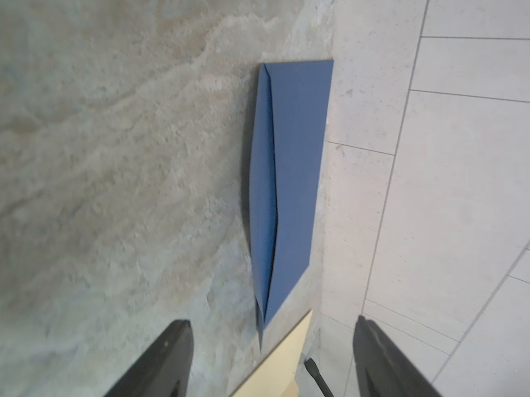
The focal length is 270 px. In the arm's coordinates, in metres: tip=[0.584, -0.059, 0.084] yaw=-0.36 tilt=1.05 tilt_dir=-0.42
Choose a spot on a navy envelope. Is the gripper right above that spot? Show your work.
Navy envelope: pixel (292, 89)
Where the gripper would land: (157, 261)
Offset right in the image ≈ 0.119 m
Offset up in the image ≈ 0.049 m
Image right, in the arm's axes = (cos(yaw), sin(yaw)) = (cos(-0.36), sin(-0.36)) = (0.936, -0.352)
Image up, in the arm's axes = (-sin(yaw), cos(yaw)) = (0.352, 0.936)
Move = offset right × image right + offset up × image up = 0.119 × (0.936, -0.352) + 0.049 × (0.352, 0.936) = (0.129, 0.004) m
New position = tip + move = (0.584, -0.059) + (0.129, 0.004) = (0.713, -0.055) m
Length of the move = √(0.129² + 0.004²) = 0.129 m
Lined up (within 0.02 m)? 0.129 ≥ 0.02, so no
